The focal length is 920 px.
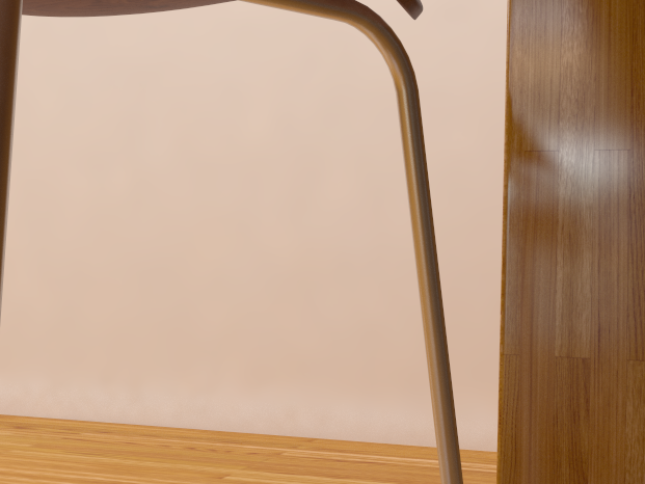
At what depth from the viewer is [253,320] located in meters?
1.34

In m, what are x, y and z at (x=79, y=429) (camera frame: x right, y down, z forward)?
(-0.35, 0.27, 1.35)

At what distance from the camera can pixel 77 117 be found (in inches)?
57.7

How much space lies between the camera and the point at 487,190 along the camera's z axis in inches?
48.4

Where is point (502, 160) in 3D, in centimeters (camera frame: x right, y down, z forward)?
(24, -11, 122)

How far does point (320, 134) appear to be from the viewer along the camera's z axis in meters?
1.32

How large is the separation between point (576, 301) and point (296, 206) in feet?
2.44

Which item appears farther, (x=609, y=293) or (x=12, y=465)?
(x=12, y=465)

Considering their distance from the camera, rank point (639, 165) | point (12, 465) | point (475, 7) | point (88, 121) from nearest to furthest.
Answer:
point (639, 165) → point (12, 465) → point (475, 7) → point (88, 121)

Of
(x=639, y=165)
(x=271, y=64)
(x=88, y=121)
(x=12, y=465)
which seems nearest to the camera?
(x=639, y=165)

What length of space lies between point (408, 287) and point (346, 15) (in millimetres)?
839

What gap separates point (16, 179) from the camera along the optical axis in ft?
4.92

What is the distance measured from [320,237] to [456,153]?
0.74 feet

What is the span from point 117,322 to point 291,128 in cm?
40

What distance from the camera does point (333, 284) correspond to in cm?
130

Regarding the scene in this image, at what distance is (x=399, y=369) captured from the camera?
126 cm

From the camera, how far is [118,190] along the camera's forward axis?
143 centimetres

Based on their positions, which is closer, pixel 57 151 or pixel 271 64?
pixel 271 64

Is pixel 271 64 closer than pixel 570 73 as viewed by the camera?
No

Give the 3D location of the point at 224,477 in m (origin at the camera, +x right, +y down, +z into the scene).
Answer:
(-0.11, 0.26, 1.03)

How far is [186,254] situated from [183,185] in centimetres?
10

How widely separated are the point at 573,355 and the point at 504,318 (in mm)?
54

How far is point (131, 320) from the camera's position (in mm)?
1414
